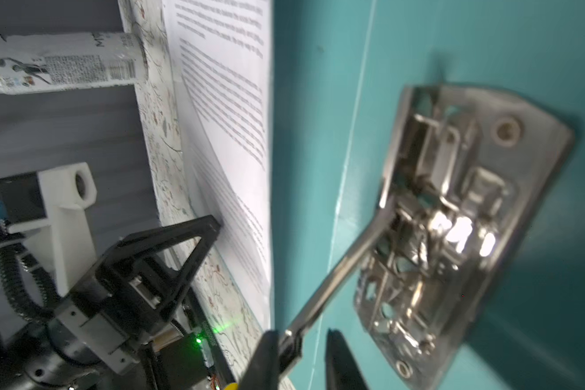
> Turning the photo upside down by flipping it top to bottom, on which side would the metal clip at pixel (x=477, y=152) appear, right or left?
Right
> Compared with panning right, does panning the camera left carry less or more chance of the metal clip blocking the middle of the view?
Less
